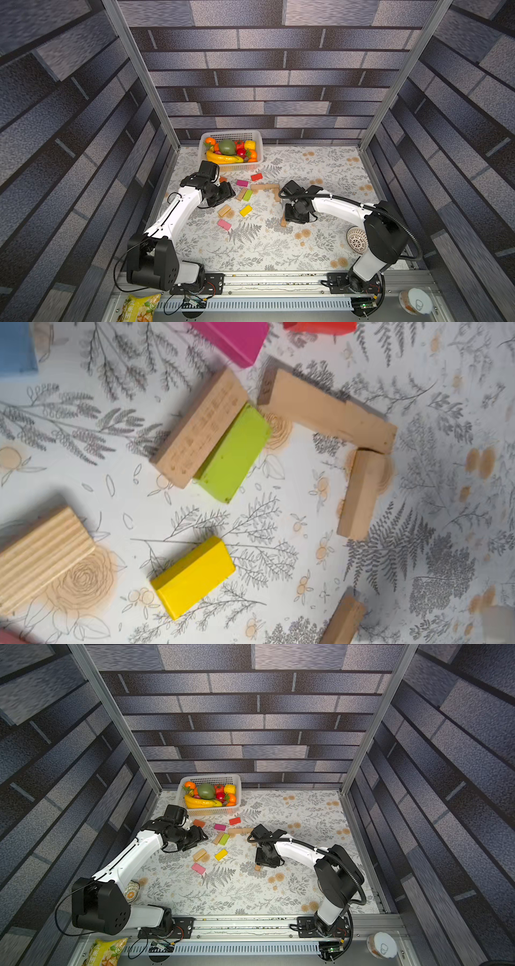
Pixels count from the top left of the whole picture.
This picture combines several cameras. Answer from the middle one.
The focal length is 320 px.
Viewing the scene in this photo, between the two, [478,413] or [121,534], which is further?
[478,413]

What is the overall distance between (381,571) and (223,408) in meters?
0.262

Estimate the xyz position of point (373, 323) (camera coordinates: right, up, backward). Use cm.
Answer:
(9.2, 12.5, -31.0)

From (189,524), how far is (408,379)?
0.839 feet

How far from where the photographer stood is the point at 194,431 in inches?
7.89

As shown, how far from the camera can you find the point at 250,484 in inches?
9.91

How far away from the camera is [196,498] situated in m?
0.223

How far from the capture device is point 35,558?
148 millimetres

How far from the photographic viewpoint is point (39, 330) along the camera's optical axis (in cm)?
15.2

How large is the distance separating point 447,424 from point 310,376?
21.2 centimetres

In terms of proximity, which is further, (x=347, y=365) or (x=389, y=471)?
(x=389, y=471)

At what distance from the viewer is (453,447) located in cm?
42.6

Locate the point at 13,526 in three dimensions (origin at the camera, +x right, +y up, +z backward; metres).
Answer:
(-0.134, -0.022, -0.151)

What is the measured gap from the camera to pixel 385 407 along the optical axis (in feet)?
1.106

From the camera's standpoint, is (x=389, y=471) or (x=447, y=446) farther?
(x=447, y=446)

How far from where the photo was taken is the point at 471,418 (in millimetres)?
440

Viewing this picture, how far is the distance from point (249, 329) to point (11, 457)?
0.521 feet
